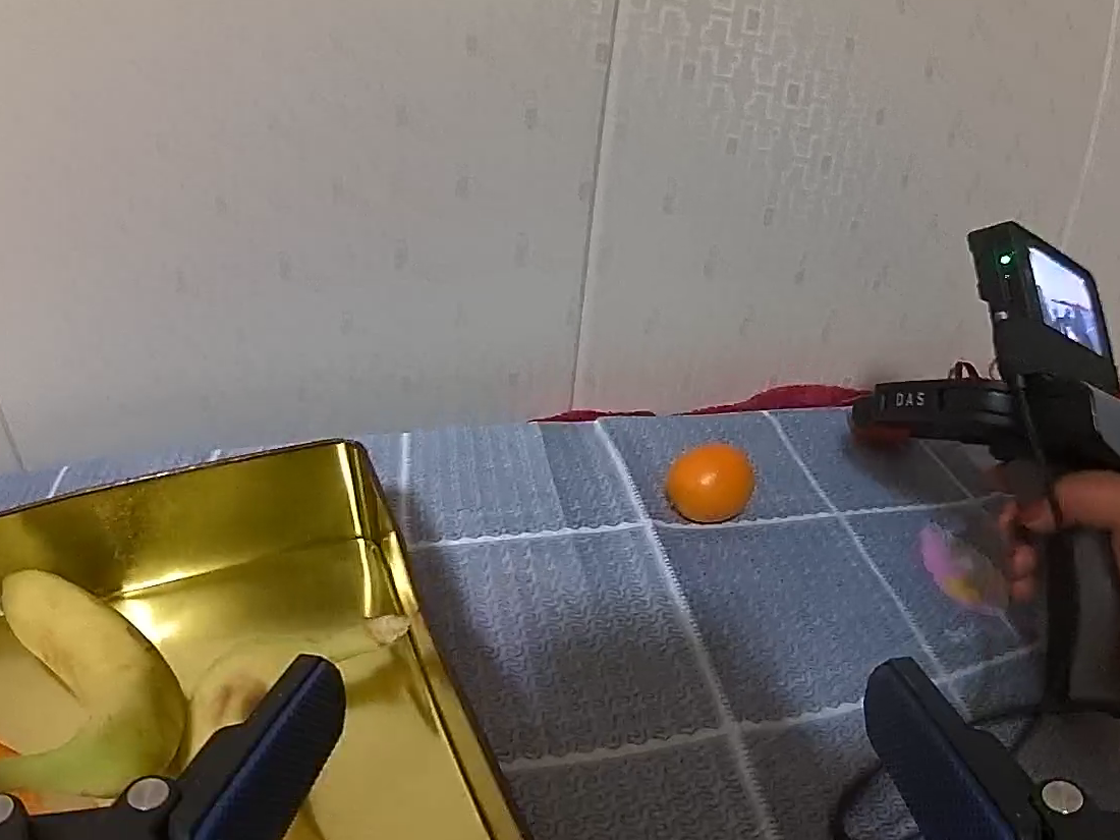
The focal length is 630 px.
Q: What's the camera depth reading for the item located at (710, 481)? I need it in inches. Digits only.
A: 10.8
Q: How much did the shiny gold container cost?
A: I can't tell its price from the photo.
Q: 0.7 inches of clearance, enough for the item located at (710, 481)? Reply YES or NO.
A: NO
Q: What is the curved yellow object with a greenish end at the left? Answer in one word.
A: Banana
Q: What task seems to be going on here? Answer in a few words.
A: Collecting fruit with hand-held grippers
